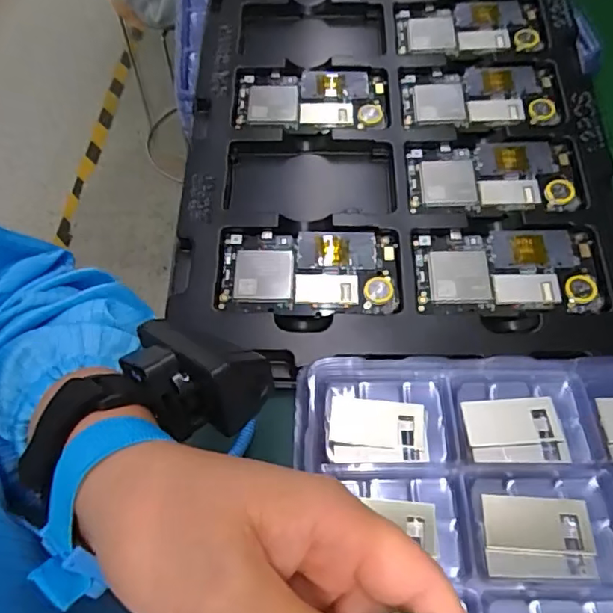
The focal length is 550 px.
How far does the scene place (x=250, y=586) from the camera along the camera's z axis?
5.80 inches

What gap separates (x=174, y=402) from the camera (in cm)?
22.5

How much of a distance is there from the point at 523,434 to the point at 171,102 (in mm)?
1501

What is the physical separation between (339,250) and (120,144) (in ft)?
4.513

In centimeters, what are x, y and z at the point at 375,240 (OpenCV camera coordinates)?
(5.1, -4.9, 41.1)

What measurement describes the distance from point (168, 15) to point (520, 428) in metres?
1.036

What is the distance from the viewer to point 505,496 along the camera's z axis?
241 millimetres

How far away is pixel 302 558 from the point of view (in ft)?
0.539

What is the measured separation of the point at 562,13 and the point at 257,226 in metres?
0.349

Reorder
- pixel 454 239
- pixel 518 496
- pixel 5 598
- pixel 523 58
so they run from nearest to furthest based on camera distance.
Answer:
pixel 5 598
pixel 518 496
pixel 454 239
pixel 523 58

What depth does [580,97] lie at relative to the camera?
0.452m

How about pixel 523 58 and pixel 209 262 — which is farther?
pixel 523 58

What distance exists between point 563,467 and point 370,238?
0.216 m

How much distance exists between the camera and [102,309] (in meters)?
0.271

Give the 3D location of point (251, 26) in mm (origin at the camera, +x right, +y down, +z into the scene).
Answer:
(-51, -257, 509)

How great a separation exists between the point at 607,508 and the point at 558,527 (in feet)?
0.079

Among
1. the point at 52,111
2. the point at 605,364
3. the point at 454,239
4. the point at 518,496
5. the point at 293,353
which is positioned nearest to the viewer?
the point at 518,496

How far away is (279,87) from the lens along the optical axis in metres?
0.479

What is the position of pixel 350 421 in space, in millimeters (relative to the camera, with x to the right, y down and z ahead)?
(21, 55, 264)

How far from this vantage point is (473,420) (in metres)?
0.263

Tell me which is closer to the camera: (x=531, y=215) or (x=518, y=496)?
(x=518, y=496)

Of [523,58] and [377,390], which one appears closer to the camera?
[377,390]

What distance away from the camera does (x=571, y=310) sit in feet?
1.246
